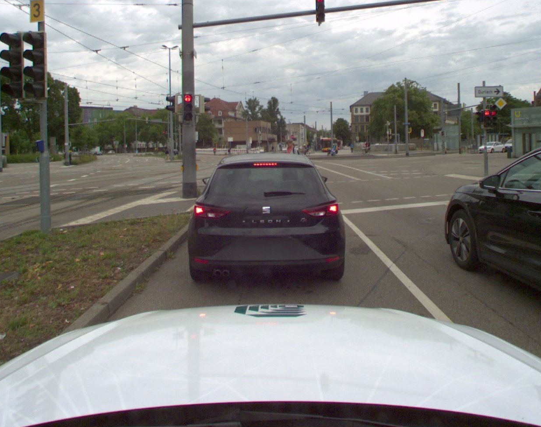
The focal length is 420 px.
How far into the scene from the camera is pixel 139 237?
22.6 feet

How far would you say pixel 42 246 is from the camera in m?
6.51

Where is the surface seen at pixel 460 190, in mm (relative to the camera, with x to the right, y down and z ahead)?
(2387, -309, 5410)

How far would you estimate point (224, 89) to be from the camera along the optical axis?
27.2m

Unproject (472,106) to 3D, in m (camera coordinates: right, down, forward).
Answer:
(23.83, -12.56, 48.96)

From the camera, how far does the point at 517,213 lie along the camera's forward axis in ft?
13.8

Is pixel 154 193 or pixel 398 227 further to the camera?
pixel 154 193

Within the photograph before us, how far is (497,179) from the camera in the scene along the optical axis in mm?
4648

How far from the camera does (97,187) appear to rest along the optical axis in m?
18.8

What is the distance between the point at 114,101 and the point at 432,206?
1111 inches

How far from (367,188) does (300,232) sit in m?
12.2

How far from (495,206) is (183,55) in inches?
411

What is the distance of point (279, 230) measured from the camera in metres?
4.37

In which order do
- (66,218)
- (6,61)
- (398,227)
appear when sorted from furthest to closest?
(66,218)
(398,227)
(6,61)

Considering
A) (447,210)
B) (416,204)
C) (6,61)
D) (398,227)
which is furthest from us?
(416,204)

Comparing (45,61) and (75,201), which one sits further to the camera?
(75,201)

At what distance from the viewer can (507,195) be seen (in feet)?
14.1

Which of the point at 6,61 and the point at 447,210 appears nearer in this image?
the point at 447,210

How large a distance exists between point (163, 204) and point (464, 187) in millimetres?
8418

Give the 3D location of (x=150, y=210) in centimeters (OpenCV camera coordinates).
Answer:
(-303, -13, 1074)

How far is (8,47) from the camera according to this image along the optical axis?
6.67 meters

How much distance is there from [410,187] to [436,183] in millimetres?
2079

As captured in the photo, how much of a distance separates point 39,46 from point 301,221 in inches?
218
